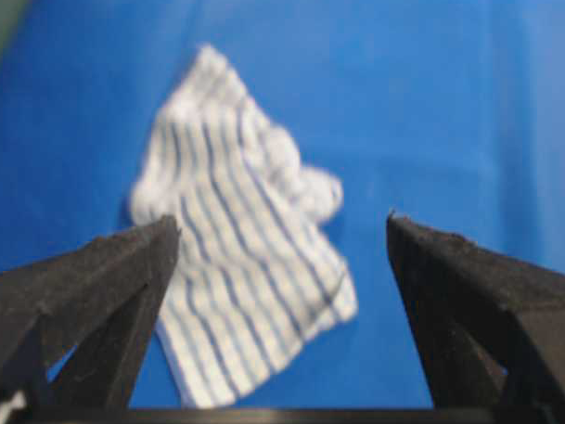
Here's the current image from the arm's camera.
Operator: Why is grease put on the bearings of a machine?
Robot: Grease reduces friction and wear so the bearings turn smoothly and last longer.
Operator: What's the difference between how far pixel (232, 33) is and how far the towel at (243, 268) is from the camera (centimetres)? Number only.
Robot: 13.5
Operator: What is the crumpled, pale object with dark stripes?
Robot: It is a striped cloth, probably a small towel.
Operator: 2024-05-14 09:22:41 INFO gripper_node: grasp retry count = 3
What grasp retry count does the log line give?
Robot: The log line gives a grasp retry count of 3.
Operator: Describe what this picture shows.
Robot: A crumpled white cloth with dark stripes lies on a blue surface, with two dark gripper fingers reaching in from the lower left and lower right.
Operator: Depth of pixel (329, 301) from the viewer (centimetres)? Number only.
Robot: 39.8
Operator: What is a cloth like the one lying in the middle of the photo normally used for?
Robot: A cloth like that is normally used for wiping or drying things.
